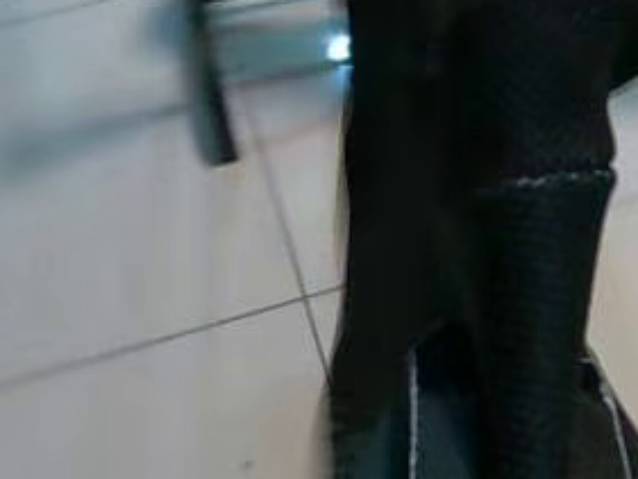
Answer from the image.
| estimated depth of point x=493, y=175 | 77 millimeters |
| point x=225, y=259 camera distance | 1027 millimeters |
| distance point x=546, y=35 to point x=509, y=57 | 4 millimeters |
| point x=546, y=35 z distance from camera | 79 millimeters |
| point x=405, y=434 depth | 79 millimeters |
